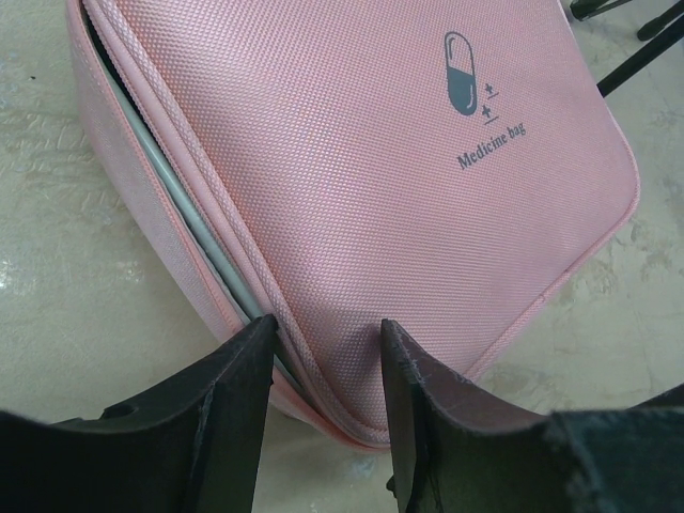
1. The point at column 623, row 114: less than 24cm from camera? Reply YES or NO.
NO
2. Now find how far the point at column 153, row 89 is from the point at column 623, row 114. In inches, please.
Looks like 20in.
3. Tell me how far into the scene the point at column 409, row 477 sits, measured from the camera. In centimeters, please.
About 8cm.
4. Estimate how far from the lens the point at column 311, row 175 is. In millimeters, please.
143mm or so.
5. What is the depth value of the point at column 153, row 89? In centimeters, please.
Approximately 13cm.
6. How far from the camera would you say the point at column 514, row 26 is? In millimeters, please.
Maybe 209mm.
